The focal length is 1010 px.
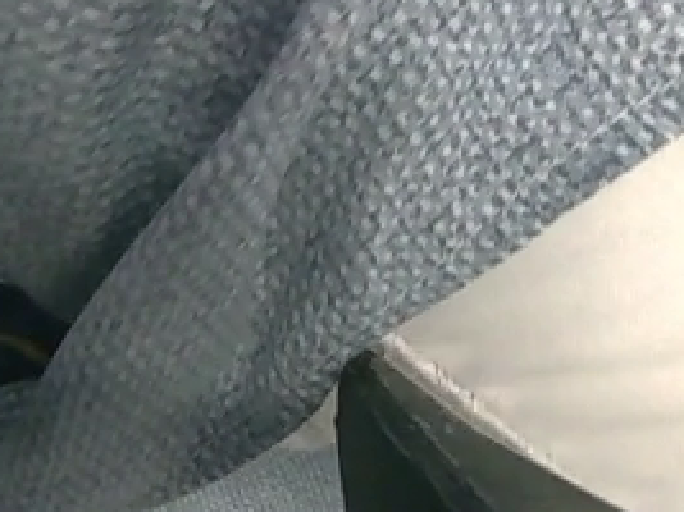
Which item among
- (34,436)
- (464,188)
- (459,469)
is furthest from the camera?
(34,436)

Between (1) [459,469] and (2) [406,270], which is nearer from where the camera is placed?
(1) [459,469]

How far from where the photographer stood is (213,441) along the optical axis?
160 mm

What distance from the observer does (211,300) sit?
143mm

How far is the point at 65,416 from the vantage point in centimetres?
16.1

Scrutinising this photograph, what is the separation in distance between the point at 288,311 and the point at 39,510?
2.59 inches

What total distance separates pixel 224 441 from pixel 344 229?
46mm

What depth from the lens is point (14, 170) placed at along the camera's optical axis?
0.148m

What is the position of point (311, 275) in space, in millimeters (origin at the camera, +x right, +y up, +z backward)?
(-5, -3, -140)

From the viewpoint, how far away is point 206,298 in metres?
0.142

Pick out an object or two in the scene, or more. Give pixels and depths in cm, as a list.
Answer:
- pillowcase (211, 8): 12.9 cm

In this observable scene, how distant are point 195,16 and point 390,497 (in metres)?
0.065

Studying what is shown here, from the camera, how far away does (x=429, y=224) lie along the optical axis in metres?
0.133

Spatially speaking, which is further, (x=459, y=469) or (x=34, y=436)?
(x=34, y=436)

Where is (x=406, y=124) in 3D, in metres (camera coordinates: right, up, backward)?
(0.008, 0.016, -0.127)

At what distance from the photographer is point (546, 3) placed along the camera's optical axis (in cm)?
12.4

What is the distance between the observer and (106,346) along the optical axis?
0.494ft
